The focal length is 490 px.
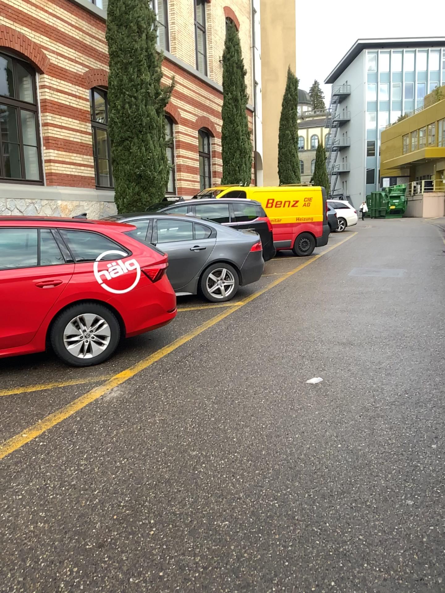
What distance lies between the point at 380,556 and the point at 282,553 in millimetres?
431

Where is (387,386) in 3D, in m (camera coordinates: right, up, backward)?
(1.37, -0.80, -4.09)

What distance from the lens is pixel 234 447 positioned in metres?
3.17

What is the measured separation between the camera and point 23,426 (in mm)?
3480

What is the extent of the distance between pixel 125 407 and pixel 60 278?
4.89ft

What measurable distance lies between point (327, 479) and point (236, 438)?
720 mm

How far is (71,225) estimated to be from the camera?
4852 millimetres

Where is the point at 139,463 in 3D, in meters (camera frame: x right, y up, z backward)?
(-0.50, -1.05, -2.99)

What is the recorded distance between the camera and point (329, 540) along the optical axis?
2289 mm

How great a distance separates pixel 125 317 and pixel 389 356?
102 inches

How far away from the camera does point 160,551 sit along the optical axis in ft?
7.33

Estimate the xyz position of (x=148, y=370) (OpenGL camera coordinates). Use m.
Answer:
(-0.68, -0.75, -4.57)

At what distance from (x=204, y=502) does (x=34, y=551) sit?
0.84 meters

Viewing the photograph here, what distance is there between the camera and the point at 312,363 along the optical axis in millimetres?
4645

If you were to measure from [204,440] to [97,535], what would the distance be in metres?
1.04

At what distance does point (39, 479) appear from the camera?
281 centimetres

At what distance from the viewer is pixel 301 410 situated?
12.1 ft

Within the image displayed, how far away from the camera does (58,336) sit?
460cm
